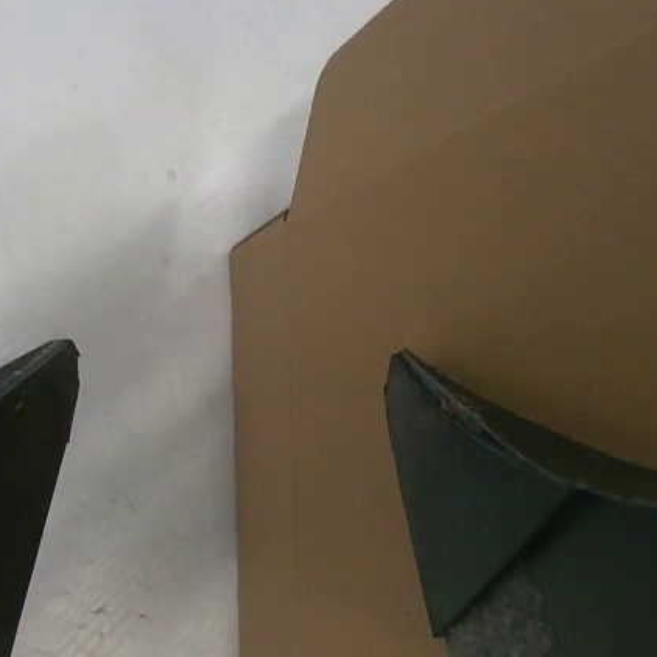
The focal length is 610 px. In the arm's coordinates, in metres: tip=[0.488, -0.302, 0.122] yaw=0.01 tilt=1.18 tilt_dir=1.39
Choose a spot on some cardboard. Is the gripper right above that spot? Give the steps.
Cardboard: pixel (520, 212)
Going straight down, the gripper lands at: (130, 392)
Gap right in the picture ≈ 0.044 m
Gap up in the picture ≈ 0.028 m
Picture right, in the arm's axes = (cos(yaw), sin(yaw)) = (cos(0.01), sin(0.01)) = (1.000, 0.010)
Picture up, in the arm's axes = (-sin(yaw), cos(yaw)) = (-0.010, 1.000)
Move = gap right * picture right + gap up * picture up = 0.044 * (1.000, 0.010) + 0.028 * (-0.010, 1.000) = (0.044, 0.028) m
New position = tip + move = (0.488, -0.302) + (0.044, 0.028) = (0.532, -0.274) m
Length of the move = sqrt(0.044^2 + 0.028^2) = 0.052 m
Lined up (within 0.02 m)? 0.052 >= 0.02, so no
